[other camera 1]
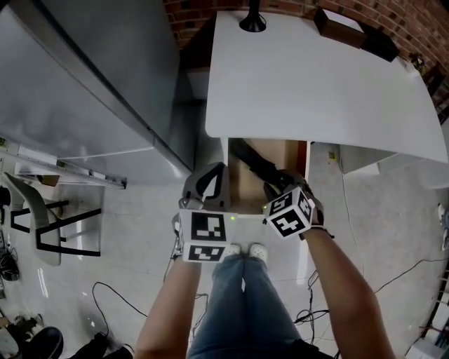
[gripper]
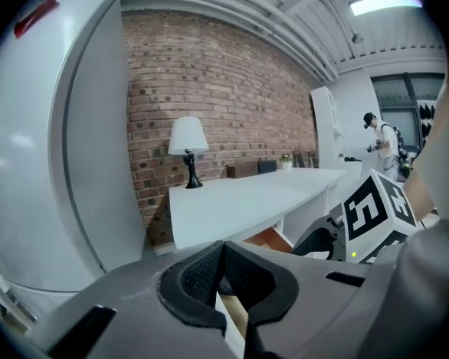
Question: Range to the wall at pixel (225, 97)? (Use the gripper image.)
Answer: 760 mm.

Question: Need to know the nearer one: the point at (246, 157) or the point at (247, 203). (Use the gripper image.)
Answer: The point at (247, 203).

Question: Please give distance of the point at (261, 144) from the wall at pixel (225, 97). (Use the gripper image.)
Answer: 476 mm.

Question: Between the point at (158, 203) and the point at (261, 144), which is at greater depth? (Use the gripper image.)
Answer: The point at (261, 144).

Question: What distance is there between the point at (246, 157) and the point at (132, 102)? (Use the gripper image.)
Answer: 858 mm.

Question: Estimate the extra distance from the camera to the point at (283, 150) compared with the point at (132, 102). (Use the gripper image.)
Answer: 602 mm.

